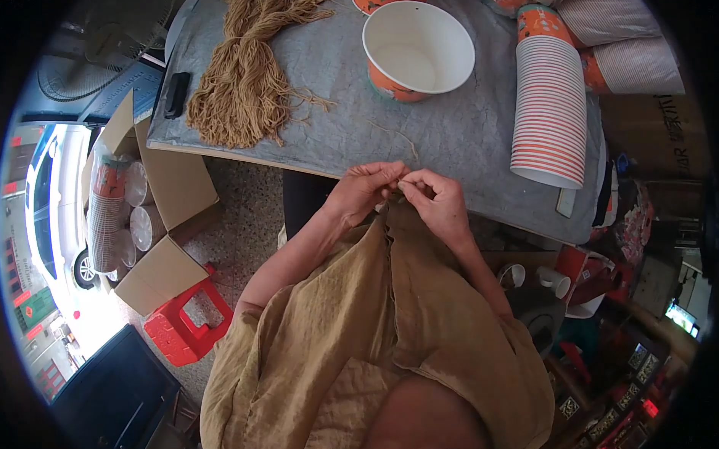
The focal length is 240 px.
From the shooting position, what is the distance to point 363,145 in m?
0.406

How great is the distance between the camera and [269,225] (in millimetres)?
1090

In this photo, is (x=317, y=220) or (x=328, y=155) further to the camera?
(x=328, y=155)

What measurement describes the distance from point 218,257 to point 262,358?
45.35 inches

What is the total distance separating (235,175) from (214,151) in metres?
0.732

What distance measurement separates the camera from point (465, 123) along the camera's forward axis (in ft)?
1.321

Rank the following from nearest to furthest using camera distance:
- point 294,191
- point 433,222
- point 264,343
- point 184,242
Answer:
point 264,343 → point 433,222 → point 294,191 → point 184,242

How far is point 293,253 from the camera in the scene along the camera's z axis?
1.138 feet

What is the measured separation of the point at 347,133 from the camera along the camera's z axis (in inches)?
15.74

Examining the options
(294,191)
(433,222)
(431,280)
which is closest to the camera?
(431,280)

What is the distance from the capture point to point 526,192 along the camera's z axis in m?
0.446

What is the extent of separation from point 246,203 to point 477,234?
1.225m

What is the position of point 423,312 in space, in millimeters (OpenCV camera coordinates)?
(65, 89, 220)

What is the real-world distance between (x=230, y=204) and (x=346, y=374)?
1137mm

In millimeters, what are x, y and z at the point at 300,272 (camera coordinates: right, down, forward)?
(-91, 75, 352)

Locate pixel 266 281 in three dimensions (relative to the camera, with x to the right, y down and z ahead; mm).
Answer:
(-142, 87, 330)

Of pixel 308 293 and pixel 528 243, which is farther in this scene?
pixel 528 243

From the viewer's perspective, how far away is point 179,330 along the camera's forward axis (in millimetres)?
720

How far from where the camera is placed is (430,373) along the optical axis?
0.546 ft

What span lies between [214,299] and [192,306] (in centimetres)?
31.2

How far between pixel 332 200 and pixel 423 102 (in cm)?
25.8

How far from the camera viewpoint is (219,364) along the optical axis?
20.6cm
